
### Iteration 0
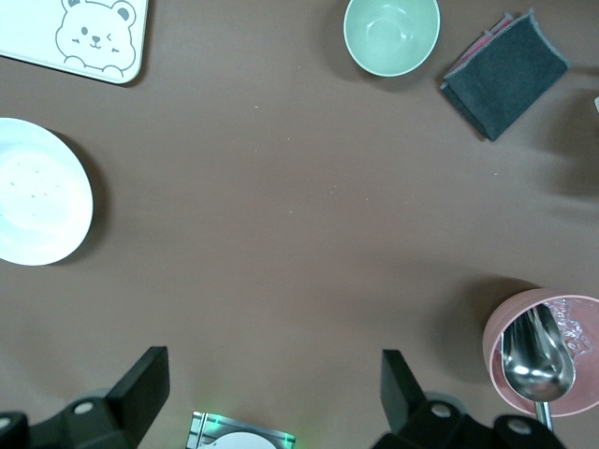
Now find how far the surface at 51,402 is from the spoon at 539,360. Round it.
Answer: Approximately 85 cm.

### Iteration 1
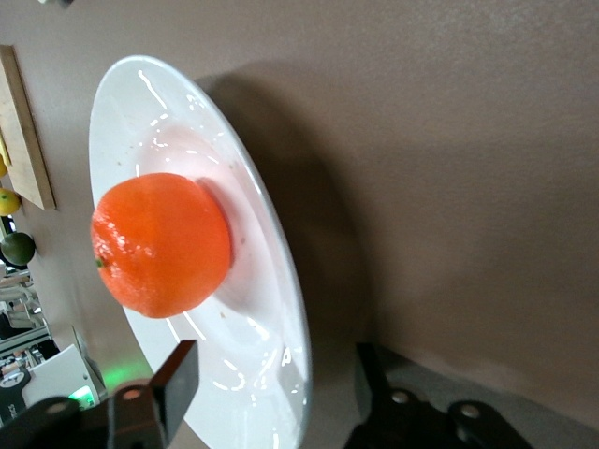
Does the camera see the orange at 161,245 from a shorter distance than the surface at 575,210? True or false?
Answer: False.

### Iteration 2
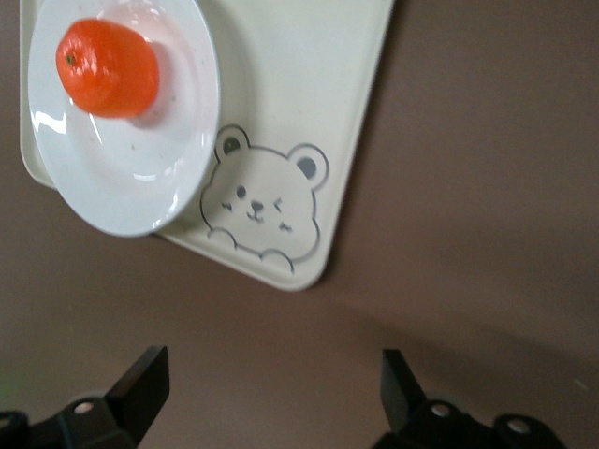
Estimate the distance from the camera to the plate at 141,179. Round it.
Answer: Approximately 34 cm.
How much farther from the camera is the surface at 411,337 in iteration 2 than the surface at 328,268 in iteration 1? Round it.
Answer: 10 cm.
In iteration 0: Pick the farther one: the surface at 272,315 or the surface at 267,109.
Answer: The surface at 272,315.
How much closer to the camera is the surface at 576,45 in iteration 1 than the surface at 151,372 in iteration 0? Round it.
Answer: 5 cm.
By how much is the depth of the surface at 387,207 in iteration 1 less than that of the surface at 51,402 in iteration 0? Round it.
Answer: 55 cm.
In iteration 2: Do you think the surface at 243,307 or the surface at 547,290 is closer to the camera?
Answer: The surface at 547,290.
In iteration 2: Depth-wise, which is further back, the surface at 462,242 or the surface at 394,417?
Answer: The surface at 462,242.
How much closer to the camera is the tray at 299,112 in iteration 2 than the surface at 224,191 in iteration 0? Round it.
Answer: 30 cm.
